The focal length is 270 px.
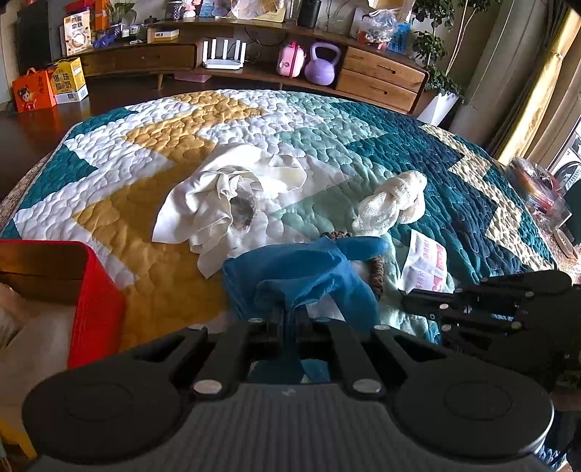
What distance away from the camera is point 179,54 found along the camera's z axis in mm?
1236

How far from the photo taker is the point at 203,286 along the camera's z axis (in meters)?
0.201

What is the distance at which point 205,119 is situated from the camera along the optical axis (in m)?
0.353

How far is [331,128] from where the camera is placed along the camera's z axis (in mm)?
399

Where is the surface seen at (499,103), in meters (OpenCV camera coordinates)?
(1.375, -0.903, 1.186)

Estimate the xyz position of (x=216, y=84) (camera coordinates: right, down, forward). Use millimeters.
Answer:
(-473, -1042, 1538)

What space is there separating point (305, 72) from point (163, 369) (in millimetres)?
1688

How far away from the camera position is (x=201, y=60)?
1.337 metres

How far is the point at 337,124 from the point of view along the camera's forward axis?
411 millimetres

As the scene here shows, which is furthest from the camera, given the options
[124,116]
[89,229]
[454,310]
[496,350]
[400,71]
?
[400,71]

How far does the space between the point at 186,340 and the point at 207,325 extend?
0.358 ft

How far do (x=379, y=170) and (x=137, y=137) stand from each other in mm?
332

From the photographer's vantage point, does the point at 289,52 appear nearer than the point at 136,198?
No

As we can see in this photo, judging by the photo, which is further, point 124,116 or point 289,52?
point 289,52

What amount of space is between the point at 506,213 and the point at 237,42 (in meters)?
1.674

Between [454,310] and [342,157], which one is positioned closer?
[454,310]

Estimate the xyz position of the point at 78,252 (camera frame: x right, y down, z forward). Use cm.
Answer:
(-13.3, 0.7, 13.5)

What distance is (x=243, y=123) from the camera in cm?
35.9

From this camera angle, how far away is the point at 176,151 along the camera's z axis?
0.295m

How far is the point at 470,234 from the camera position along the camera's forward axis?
0.303 m

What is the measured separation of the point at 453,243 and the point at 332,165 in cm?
18.0

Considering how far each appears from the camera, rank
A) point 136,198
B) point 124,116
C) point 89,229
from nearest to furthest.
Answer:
point 89,229 → point 136,198 → point 124,116

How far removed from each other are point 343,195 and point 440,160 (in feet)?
0.866
